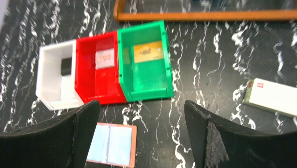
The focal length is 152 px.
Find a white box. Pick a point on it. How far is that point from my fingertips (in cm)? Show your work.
Where the fingertips would meet: pixel (140, 103), depth ≈ 14.9 cm
White box: pixel (273, 101), depth ≈ 31.9 cm
Forward = object depth − fingertip depth = 31.9 − 14.9 = 17.0 cm
Right of the fingertips ≈ 27.3 cm
Down from the fingertips ≈ 1.7 cm
Distance = √(forward² + right² + down²) = √(17.0² + 27.3² + 1.7²) = 32.2 cm
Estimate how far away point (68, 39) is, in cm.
52.0
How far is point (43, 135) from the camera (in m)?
0.069
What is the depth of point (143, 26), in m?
0.375
